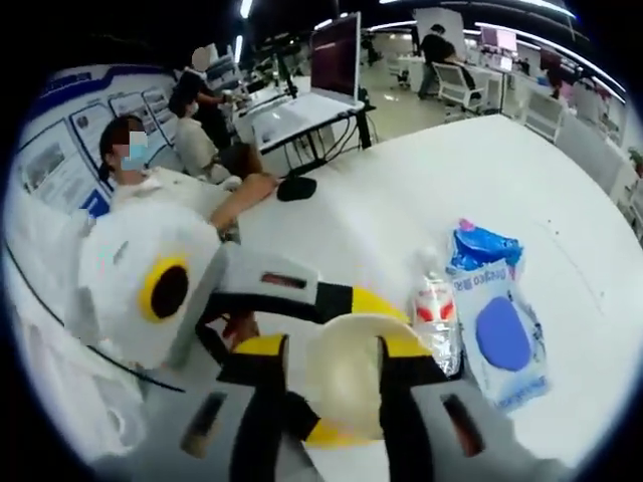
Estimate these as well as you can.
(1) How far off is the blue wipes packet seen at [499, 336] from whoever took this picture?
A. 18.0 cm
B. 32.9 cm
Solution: A. 18.0 cm
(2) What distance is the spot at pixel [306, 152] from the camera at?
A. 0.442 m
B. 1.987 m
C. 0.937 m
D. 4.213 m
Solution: B. 1.987 m
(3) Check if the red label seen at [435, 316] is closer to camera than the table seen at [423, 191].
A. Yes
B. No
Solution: A. Yes
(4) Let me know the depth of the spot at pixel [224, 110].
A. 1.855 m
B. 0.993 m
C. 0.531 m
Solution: A. 1.855 m
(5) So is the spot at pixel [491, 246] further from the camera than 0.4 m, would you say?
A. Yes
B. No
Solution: B. No
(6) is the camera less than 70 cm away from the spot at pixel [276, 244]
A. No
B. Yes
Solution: B. Yes
